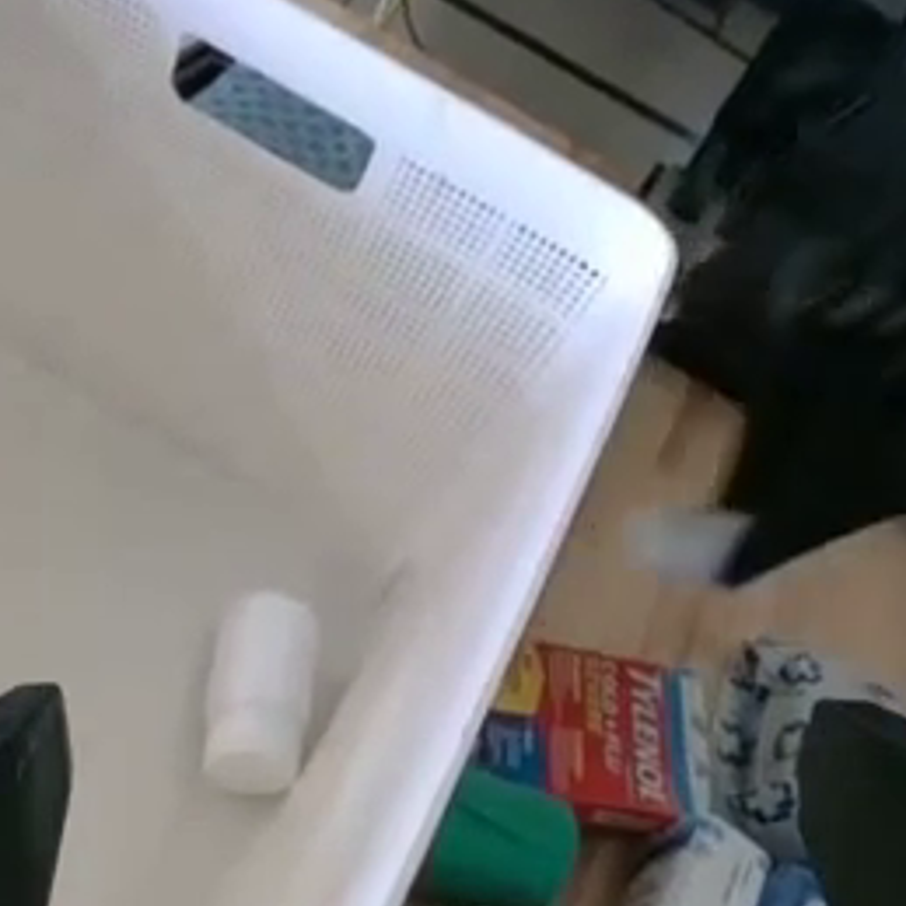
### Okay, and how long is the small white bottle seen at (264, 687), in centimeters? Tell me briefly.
Along its longest axis, the small white bottle seen at (264, 687) measures 8.4 cm.

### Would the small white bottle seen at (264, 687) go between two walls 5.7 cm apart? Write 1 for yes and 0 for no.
1

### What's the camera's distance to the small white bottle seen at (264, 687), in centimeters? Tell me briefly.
Measured from the camera, the small white bottle seen at (264, 687) is 44.0 cm away.

